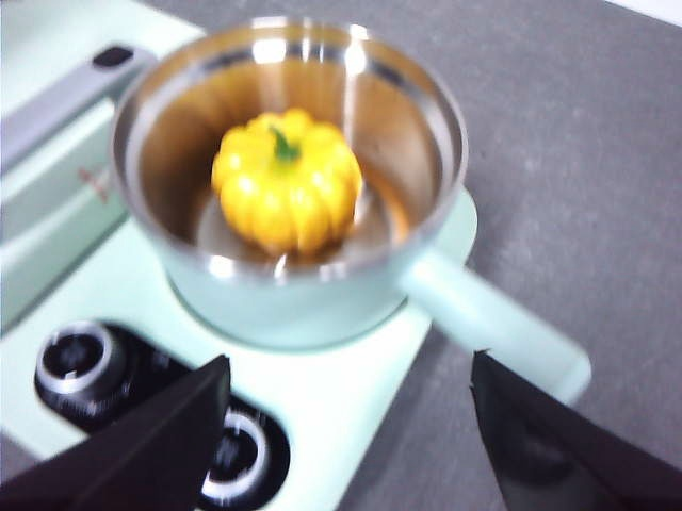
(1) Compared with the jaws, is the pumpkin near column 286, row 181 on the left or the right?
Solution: left
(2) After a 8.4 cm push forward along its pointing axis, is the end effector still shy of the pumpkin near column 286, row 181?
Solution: yep
